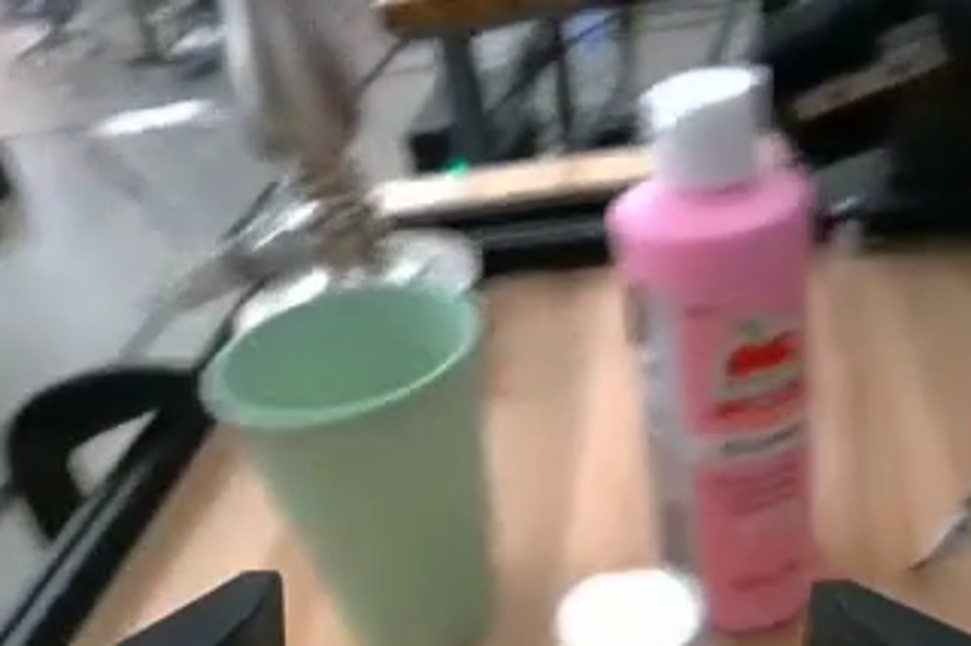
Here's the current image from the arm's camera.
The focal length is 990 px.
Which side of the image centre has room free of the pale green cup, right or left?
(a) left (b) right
(b)
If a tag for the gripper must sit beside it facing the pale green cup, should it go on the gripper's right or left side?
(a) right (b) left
(b)
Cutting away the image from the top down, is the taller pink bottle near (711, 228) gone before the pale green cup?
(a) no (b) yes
(b)
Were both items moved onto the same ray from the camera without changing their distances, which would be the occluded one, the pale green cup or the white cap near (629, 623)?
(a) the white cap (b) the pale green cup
(b)
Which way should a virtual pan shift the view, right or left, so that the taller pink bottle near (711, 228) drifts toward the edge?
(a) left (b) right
(a)
